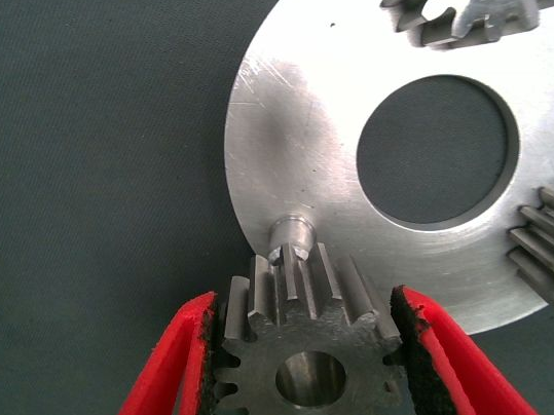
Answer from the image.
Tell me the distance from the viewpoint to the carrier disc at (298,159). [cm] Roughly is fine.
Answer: 13 centimeters, roughly.
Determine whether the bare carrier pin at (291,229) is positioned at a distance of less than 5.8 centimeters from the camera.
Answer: No.
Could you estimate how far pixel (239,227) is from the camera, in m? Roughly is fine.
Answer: About 0.14 meters from the camera.
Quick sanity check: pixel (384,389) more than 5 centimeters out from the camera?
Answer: Yes.
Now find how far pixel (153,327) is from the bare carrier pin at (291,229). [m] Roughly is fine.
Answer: approx 0.08 meters
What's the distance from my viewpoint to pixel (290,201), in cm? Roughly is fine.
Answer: Estimated at 13 centimeters.
